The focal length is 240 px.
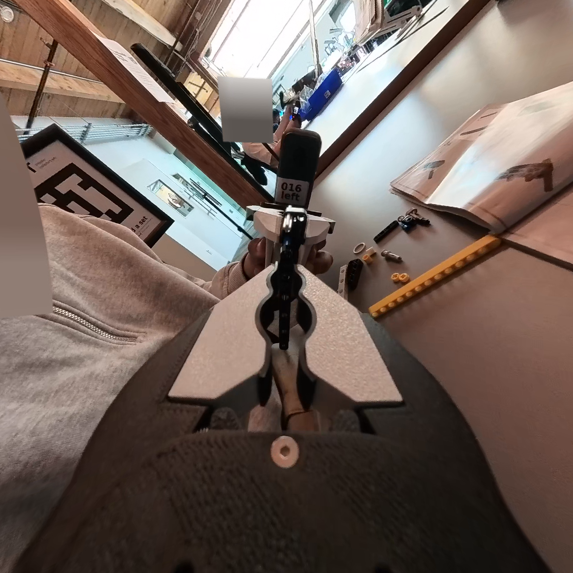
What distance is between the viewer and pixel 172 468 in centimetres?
4.7

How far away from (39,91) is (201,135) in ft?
11.978

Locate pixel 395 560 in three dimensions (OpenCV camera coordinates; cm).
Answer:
(1.7, 4.3, 3.8)

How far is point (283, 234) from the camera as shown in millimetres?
156

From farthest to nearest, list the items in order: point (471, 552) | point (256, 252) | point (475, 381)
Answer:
point (256, 252) > point (475, 381) > point (471, 552)

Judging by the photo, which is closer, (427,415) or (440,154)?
(427,415)

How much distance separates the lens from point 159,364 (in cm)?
7.3

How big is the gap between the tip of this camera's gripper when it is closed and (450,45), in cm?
70.4

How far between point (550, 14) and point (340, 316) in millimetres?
504

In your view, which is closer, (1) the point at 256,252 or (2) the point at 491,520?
(2) the point at 491,520

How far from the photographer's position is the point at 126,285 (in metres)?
0.279

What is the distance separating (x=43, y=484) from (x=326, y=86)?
2.074 meters

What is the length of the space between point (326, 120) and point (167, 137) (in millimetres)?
1169

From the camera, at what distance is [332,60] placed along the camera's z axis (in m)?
4.344

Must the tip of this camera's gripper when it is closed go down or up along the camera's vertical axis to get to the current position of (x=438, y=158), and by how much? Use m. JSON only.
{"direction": "up", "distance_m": 0.132}

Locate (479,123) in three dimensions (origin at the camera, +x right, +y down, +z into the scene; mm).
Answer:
(212, -179, 264)

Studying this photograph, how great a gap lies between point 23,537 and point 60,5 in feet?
7.403

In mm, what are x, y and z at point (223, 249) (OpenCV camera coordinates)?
(-1289, -752, 4908)

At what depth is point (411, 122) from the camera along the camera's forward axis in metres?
0.412

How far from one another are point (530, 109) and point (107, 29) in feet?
18.070

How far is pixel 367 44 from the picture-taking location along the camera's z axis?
372.6cm

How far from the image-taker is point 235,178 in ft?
5.772

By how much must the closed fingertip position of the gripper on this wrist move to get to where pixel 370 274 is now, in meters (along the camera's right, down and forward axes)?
(0.088, 0.002, 0.101)

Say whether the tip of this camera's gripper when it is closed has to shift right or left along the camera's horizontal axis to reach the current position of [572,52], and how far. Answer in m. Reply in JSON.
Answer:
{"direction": "right", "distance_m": 0.273}

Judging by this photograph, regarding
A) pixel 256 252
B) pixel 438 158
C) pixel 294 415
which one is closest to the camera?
pixel 294 415

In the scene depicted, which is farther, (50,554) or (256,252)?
(256,252)

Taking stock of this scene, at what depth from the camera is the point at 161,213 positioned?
67.2cm
